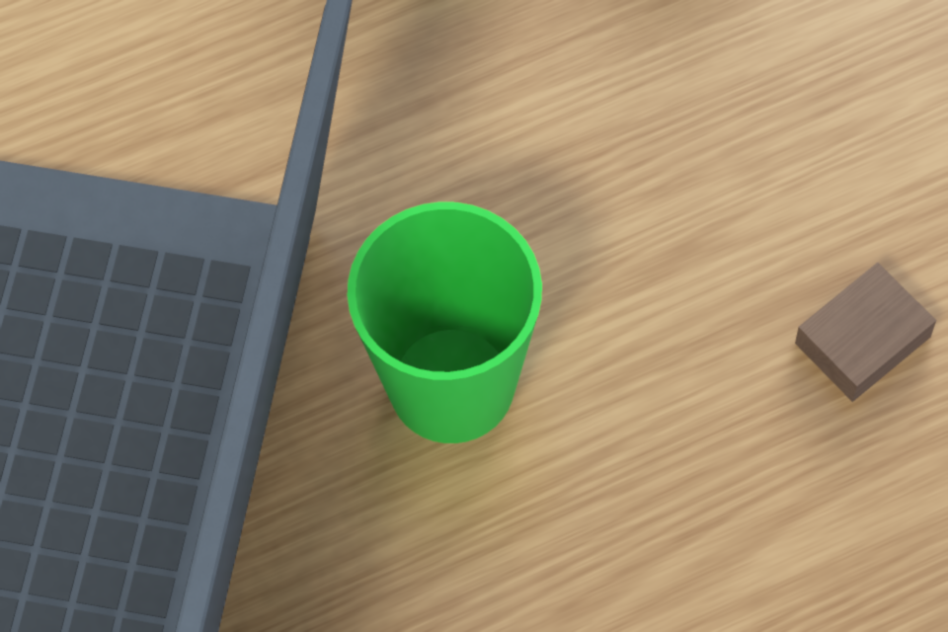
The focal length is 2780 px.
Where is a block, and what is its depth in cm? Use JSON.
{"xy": [865, 332], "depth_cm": 109.1}
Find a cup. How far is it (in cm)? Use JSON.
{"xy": [446, 315], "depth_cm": 109.9}
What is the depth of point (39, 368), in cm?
109.6
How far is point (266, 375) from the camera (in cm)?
92.8
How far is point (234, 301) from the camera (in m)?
1.107
